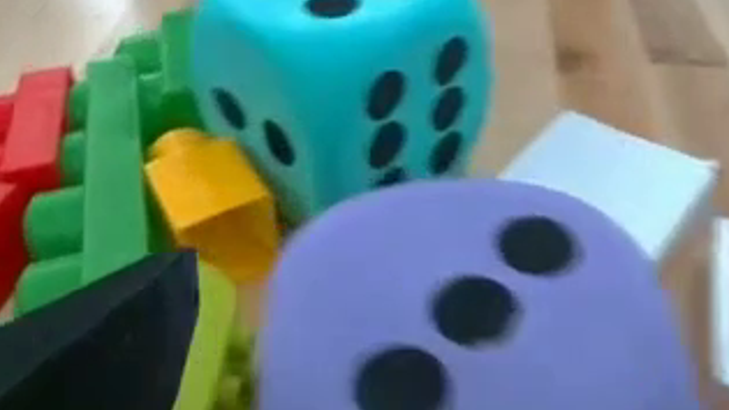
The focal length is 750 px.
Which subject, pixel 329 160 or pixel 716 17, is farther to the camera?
pixel 716 17

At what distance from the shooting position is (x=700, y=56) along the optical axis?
0.35 m

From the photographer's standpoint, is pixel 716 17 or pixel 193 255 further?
pixel 716 17

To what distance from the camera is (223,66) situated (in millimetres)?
247

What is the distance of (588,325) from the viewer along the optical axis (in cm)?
13.6

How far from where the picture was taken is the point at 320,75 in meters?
0.22

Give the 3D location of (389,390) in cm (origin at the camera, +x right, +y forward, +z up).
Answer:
(0.5, 12.9, -3.1)

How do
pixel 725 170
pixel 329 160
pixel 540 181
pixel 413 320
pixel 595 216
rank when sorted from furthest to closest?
pixel 725 170 → pixel 540 181 → pixel 329 160 → pixel 595 216 → pixel 413 320

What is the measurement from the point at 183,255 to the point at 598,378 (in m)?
0.07

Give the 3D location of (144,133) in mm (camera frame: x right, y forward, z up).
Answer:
(-81, 282, 27)

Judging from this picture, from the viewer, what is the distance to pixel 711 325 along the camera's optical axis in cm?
23.3

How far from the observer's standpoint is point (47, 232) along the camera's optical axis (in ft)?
0.79

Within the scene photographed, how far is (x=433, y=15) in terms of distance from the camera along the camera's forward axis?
0.751 feet

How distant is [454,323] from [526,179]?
0.13m

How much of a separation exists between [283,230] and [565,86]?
0.489 feet

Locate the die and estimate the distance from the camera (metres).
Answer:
[461, 360], 0.132 metres

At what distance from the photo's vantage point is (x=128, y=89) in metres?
0.28

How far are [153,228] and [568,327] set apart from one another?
144mm
